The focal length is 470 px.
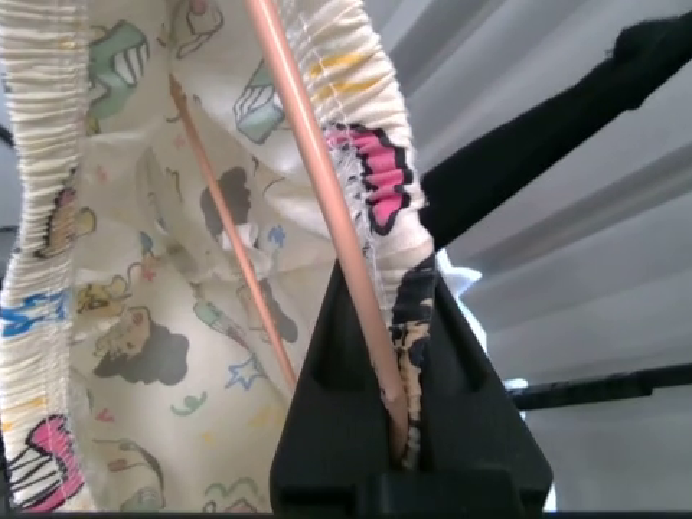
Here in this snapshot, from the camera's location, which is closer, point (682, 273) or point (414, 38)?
point (682, 273)

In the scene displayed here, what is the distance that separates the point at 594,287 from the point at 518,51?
538mm

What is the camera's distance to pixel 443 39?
1.15m

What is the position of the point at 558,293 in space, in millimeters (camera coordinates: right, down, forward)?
(506, 81, 1104)

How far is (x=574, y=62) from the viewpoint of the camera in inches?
34.93

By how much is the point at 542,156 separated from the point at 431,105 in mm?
818

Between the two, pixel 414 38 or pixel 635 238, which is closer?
pixel 635 238

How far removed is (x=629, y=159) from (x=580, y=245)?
217 mm

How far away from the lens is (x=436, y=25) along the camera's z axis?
3.826ft

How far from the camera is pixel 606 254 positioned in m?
0.99

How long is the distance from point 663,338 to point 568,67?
55.5cm

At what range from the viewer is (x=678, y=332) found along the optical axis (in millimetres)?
861

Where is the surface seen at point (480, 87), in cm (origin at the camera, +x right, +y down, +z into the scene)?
(31.4, -40.1, 107.8)

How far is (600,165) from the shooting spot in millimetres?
948

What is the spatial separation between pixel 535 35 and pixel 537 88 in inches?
4.19

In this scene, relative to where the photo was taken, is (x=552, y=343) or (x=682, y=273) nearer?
(x=682, y=273)

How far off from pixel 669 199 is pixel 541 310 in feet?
1.30

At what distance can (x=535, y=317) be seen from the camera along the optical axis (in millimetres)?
1169

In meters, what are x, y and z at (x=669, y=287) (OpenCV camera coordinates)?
(0.614, 0.053, 0.875)

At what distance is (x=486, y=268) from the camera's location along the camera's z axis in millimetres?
1290

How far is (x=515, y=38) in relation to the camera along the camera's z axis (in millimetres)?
986
